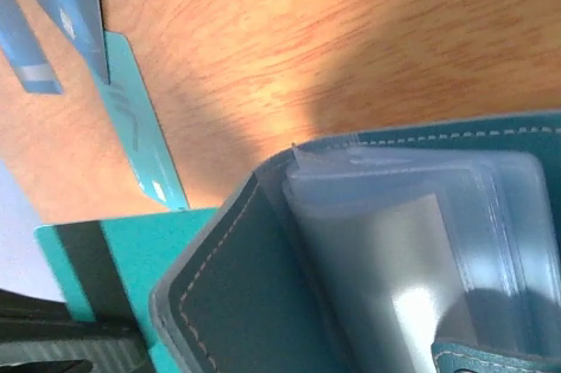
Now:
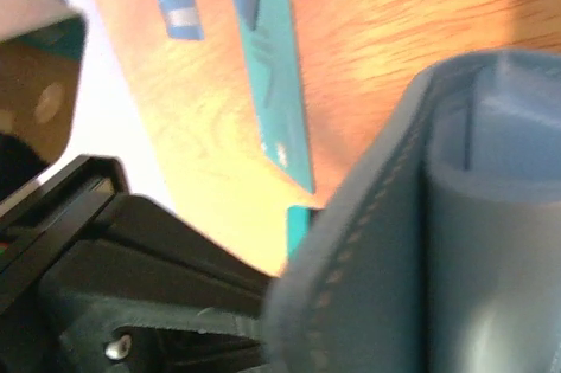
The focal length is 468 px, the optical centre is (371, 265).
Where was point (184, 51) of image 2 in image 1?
[44, 104]
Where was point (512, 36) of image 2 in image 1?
[299, 86]
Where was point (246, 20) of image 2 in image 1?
[99, 76]
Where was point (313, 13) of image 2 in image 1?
[157, 70]
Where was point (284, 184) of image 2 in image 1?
hidden
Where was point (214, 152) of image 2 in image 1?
[95, 196]
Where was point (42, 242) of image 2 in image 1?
out of view
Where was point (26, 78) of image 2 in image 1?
out of view
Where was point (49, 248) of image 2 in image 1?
out of view
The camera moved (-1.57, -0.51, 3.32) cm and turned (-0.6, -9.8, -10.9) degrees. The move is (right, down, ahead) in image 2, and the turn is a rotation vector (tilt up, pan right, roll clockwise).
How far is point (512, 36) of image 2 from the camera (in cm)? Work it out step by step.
Same point in image 1: (299, 86)
Lens distortion: small
Corrected for the turn = (299, 86) rotated by (0.6, 9.8, 10.9) degrees = (414, 79)
Parallax in x = 414 − 512 = -98 px
Pixels from centre = 414 − 371 = 43 px
Depth = (focal length × move right − pixels from centre × move ahead) / parallax = (468 × (-1.57) − 43 × 3.32) / (-98) = (-734.76 − 142.76) / (-98) = -877.52 / (-98) = 9.0 cm
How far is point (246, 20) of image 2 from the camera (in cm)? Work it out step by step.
Same point in image 1: (99, 76)
Lens distortion: small
Corrected for the turn = (99, 76) rotated by (0.6, 9.8, 10.9) degrees = (233, 47)
Parallax in y = 47 − 20 = 27 px
Pixels from centre = 47 − 265 = -218 px
Depth = (focal length × move down − pixels from centre × move ahead) / parallax = (468 × (-0.51) − (-218) × 3.32) / 27 = (-238.68 − (-723.76)) / 27 = 485.08 / 27 = 18.0 cm
